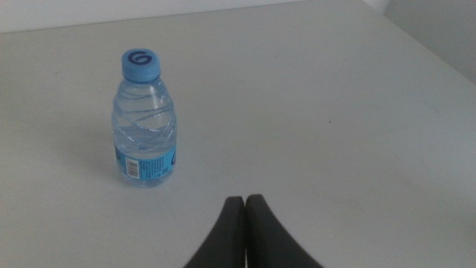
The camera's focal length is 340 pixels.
> Can the hand, opened 7 cm, get around the blue cap near (141, 63)?
Yes.
> how wide would u say the bottle near (143, 118) is
Report lengths in cm.
6.0
> Which one is more in the foreground, the blue cap near (141, 63) or the bottle near (143, 118)?
blue cap
